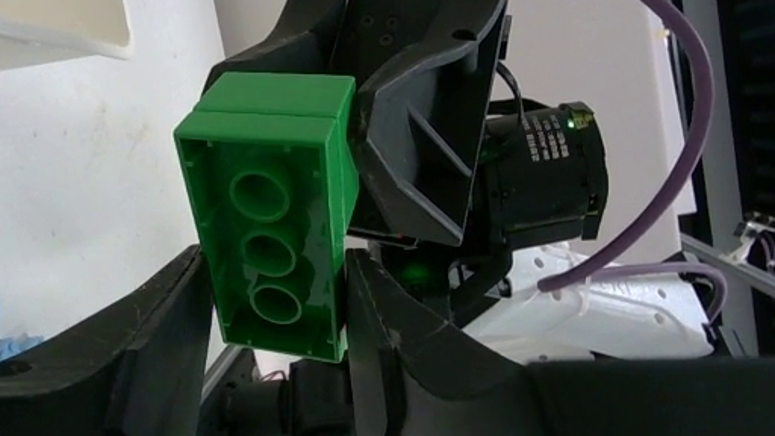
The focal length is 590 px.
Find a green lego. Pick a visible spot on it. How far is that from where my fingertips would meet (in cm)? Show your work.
Where the fingertips would meet: pixel (287, 259), depth ~ 14.9 cm
Green lego: pixel (265, 156), depth ~ 12.5 cm
Ahead = object depth - fingertip depth = 12.5 - 14.9 = -2.4 cm
Right of the fingertips ~ -0.4 cm
Down from the fingertips ~ -2.4 cm
Total distance = sqrt(ahead**2 + right**2 + down**2) = sqrt((-2.4)**2 + (-0.4)**2 + (-2.4)**2) = 3.4 cm
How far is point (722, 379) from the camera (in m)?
0.034
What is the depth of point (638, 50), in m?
0.746
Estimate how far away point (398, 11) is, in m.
0.226
